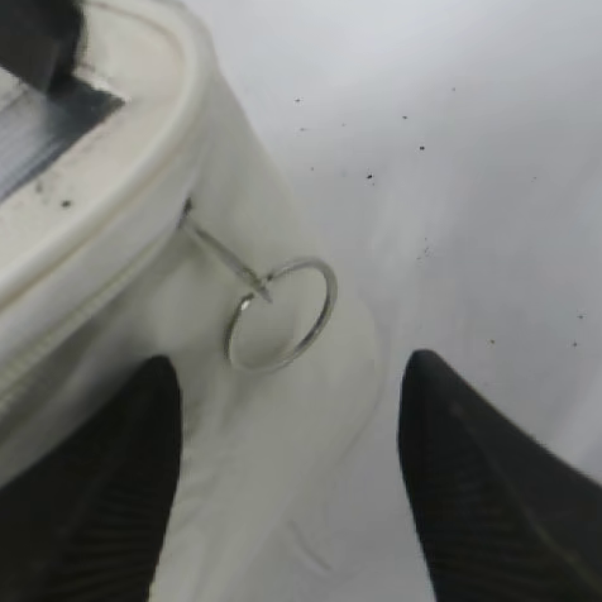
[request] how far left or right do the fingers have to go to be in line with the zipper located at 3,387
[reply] About 43 mm to the left, I think.
